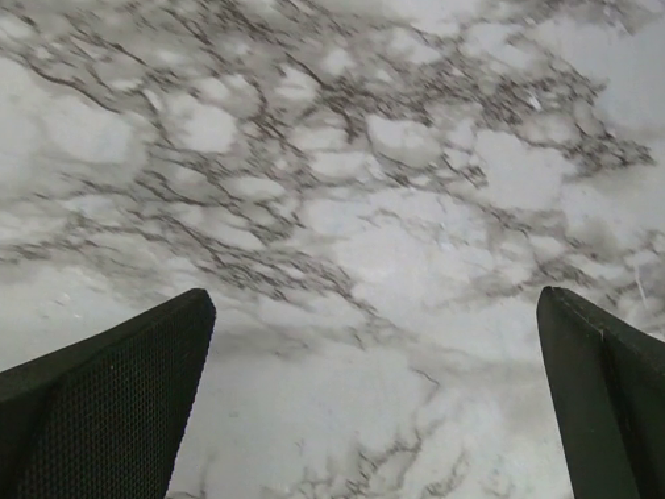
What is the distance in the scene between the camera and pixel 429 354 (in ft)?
0.880

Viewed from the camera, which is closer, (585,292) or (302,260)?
(302,260)

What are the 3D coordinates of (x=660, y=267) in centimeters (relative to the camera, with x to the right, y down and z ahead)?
(19.3, 1.1, 31.5)

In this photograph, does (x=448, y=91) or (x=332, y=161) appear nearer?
(x=332, y=161)

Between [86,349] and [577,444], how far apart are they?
99 millimetres

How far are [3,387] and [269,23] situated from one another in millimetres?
209

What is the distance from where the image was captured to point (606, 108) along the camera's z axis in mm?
313

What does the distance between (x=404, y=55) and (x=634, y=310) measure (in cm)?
19.0

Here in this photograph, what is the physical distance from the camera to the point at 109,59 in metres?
0.239

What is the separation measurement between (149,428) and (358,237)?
0.157 meters

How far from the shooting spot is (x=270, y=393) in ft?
0.807

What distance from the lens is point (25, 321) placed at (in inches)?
8.80

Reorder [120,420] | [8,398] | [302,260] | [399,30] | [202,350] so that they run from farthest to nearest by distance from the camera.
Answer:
[399,30] → [302,260] → [202,350] → [120,420] → [8,398]

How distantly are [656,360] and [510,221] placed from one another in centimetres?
20.5

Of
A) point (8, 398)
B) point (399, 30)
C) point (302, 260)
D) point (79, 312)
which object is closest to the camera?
point (8, 398)

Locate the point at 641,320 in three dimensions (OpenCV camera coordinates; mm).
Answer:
(177, 41, 308)

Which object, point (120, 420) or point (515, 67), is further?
point (515, 67)

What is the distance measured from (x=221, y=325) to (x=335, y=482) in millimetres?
84

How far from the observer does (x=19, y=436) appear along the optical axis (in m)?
0.081

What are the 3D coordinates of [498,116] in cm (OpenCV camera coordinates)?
(8.8, -7.0, 29.1)

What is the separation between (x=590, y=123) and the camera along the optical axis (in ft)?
1.013

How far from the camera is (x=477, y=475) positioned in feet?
0.886

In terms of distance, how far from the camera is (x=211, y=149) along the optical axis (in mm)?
248
